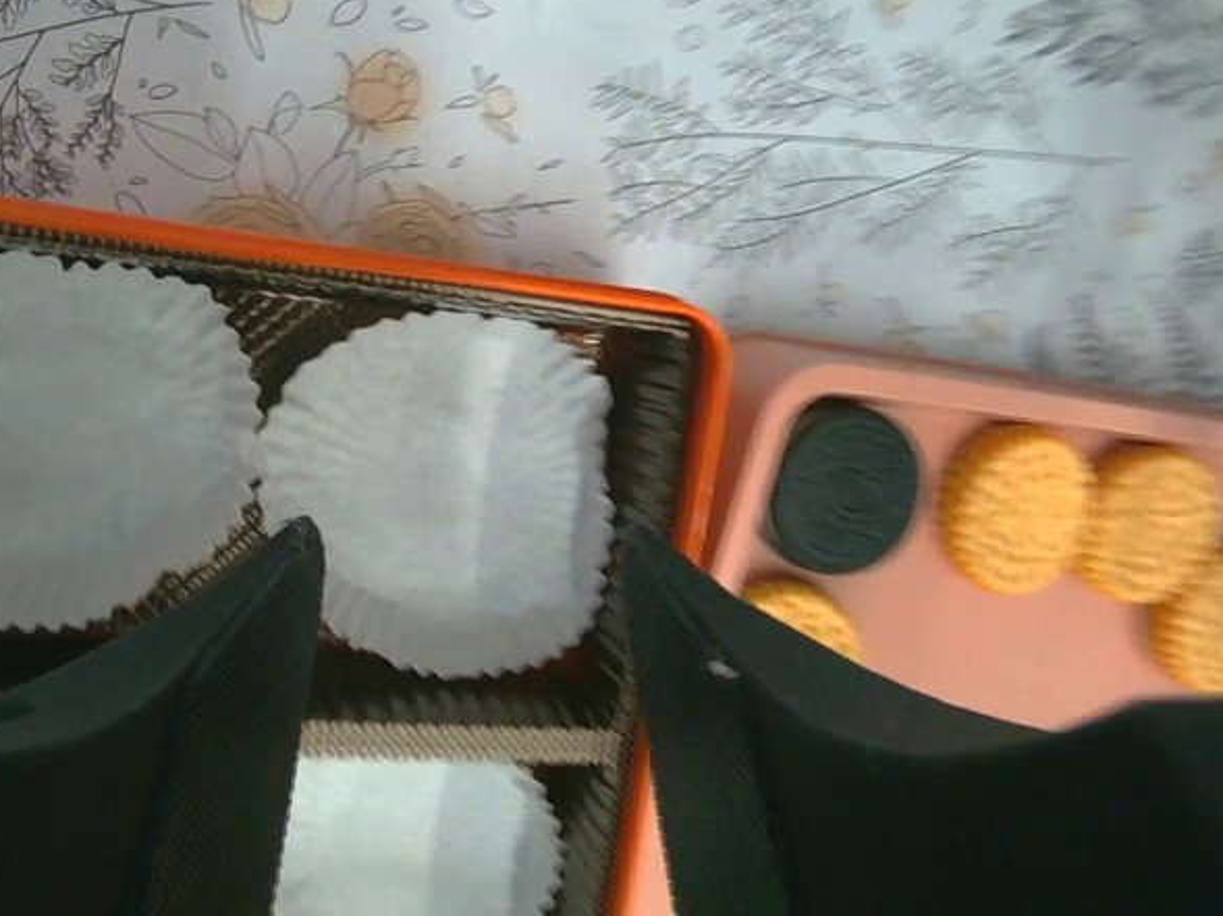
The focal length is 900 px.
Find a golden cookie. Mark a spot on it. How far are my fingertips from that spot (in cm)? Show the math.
Where the fingertips would meet: pixel (475, 540), depth ~ 14.9 cm
Golden cookie: pixel (1018, 478), depth ~ 24.6 cm
Ahead = object depth - fingertip depth = 24.6 - 14.9 = 9.7 cm
Right of the fingertips ~ 15.0 cm
Down from the fingertips ~ -0.4 cm
Total distance = sqrt(ahead**2 + right**2 + down**2) = sqrt(9.7**2 + 15.0**2 + (-0.4)**2) = 17.9 cm
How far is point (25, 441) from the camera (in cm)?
20.3
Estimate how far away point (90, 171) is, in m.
0.21
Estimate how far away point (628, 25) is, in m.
0.23
